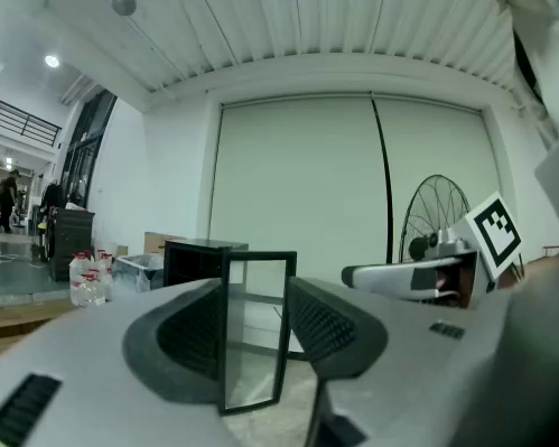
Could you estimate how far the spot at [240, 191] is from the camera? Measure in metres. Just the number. 1.61
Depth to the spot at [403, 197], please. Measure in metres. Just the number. 1.40
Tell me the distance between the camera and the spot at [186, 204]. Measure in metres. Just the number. 1.47
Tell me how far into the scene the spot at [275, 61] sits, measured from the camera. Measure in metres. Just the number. 1.29
